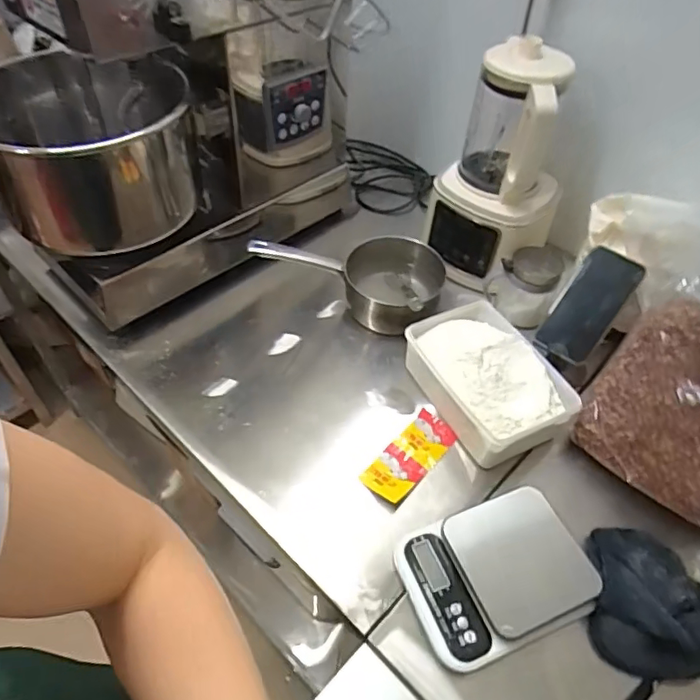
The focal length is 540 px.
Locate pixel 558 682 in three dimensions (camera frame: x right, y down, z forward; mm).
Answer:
(211, 338, 552)

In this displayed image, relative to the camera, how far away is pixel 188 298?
0.900m

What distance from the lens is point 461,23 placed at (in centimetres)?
93.0

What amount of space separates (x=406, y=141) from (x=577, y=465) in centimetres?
79.2

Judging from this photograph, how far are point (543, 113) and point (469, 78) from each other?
419 millimetres

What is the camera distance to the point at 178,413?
0.742m

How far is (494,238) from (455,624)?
1.832ft

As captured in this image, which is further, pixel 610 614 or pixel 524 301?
pixel 524 301

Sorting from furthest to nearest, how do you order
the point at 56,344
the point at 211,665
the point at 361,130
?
the point at 56,344, the point at 361,130, the point at 211,665

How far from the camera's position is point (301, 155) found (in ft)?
3.851

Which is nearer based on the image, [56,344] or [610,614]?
[610,614]

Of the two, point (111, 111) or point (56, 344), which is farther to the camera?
point (56, 344)

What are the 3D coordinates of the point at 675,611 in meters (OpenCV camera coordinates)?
(0.351, 0.282, 0.586)

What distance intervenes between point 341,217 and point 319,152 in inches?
7.33

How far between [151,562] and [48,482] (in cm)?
7.3

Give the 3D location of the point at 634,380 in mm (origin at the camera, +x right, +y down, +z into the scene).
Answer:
(346, 37, 661)

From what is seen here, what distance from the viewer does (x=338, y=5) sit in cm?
78.9

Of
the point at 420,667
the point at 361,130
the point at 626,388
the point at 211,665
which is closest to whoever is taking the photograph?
the point at 211,665

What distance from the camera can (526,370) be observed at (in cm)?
73.3

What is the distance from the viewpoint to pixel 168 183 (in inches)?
40.01

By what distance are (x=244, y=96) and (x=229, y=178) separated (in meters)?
0.261

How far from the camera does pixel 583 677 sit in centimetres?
55.5

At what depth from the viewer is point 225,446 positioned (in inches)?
28.49
